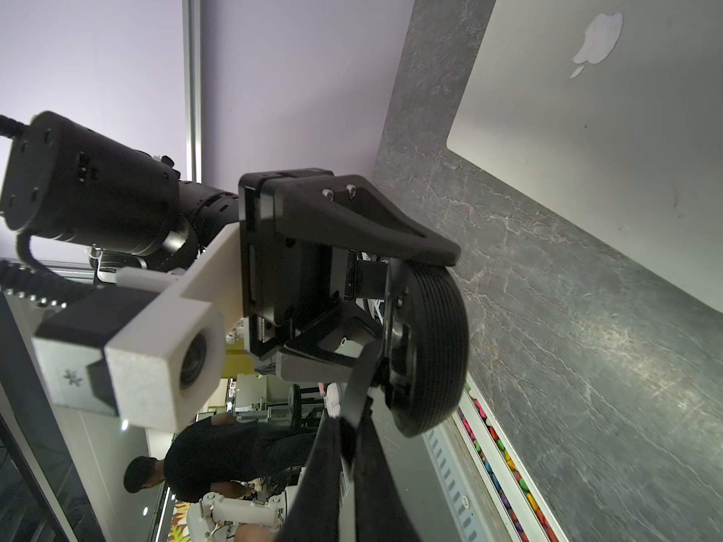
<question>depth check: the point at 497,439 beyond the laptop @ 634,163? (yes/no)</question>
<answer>yes</answer>
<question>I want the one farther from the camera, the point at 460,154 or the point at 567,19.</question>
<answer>the point at 460,154</answer>
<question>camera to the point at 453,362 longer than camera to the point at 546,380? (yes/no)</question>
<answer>no</answer>
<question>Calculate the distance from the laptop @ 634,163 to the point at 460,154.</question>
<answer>0.186m</answer>
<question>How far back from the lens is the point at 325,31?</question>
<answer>0.546m</answer>
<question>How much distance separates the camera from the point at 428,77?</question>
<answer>0.461m</answer>
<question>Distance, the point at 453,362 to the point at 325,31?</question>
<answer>0.629m</answer>
